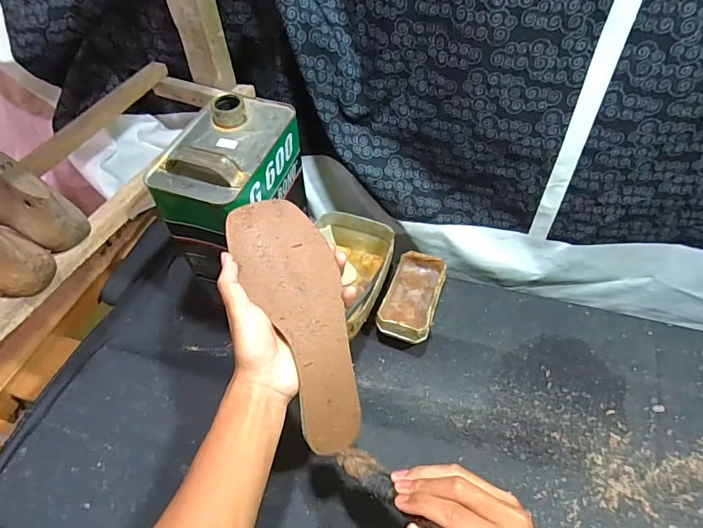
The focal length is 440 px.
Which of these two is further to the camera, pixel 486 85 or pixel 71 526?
pixel 486 85

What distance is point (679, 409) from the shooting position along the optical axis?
519mm

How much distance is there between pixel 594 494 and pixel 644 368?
0.586 ft

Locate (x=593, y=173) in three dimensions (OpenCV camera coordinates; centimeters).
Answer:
(35.1, -13.2, 63.5)

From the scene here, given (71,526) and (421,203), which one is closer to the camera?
(71,526)

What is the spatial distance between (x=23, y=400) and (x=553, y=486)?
0.637 metres

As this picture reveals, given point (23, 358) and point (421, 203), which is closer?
point (23, 358)

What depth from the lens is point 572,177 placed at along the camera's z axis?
0.652 meters

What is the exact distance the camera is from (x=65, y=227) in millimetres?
443

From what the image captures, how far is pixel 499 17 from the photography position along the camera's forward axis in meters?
0.515

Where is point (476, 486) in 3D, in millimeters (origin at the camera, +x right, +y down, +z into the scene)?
(93, 165, 325)

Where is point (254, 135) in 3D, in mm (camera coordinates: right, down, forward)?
(-107, -142, 484)

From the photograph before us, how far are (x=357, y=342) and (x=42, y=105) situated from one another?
0.760m

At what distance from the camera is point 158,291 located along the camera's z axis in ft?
2.113

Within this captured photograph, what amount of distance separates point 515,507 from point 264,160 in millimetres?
383

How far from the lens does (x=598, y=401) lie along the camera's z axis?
537mm

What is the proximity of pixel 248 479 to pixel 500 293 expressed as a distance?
0.425 metres

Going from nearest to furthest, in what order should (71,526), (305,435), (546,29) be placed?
(305,435), (71,526), (546,29)

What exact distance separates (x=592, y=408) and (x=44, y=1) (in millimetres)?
962

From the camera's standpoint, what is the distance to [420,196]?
752 mm

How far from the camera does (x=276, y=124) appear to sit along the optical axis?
490 millimetres

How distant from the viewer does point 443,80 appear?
60.4 cm

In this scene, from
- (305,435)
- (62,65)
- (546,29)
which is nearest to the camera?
(305,435)
